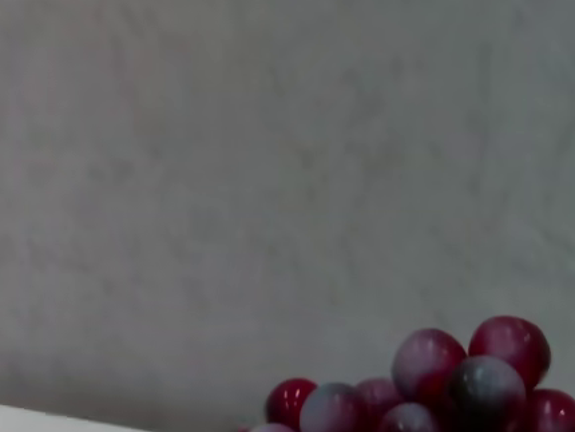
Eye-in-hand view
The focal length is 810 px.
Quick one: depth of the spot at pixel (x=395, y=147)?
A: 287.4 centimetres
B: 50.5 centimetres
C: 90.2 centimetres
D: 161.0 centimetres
B
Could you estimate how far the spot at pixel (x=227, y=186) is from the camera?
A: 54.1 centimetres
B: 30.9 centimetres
A
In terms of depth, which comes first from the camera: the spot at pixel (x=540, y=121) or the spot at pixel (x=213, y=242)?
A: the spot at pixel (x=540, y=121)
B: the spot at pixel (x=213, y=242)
A
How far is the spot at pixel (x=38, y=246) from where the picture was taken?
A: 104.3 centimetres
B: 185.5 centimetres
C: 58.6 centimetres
C
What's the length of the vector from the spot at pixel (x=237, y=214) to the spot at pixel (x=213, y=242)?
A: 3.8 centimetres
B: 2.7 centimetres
B
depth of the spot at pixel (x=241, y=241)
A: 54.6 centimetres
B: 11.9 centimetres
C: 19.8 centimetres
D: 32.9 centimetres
A
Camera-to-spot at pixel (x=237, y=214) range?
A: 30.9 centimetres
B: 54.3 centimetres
B
